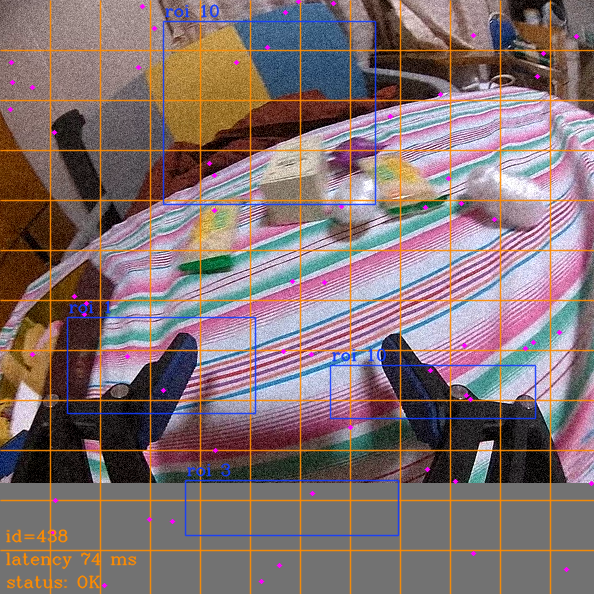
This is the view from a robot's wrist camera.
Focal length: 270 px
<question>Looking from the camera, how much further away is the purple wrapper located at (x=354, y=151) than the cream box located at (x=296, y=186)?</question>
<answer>Approx. 5.6 cm</answer>
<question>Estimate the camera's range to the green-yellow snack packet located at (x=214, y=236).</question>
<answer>Approx. 24.6 cm</answer>
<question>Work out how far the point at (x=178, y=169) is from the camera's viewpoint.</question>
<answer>Approx. 58.0 cm</answer>
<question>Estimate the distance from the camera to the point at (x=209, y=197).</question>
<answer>Approx. 36.1 cm</answer>
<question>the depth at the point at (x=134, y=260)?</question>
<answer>Approx. 30.5 cm</answer>
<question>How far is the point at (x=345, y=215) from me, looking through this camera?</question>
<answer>Approx. 19.9 cm</answer>
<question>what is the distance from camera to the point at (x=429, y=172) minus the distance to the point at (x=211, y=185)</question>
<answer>Approx. -14.5 cm</answer>
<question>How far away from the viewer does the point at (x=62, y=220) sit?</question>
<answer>Approx. 104.7 cm</answer>
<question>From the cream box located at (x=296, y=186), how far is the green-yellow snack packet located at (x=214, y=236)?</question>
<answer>Approx. 9.1 cm</answer>
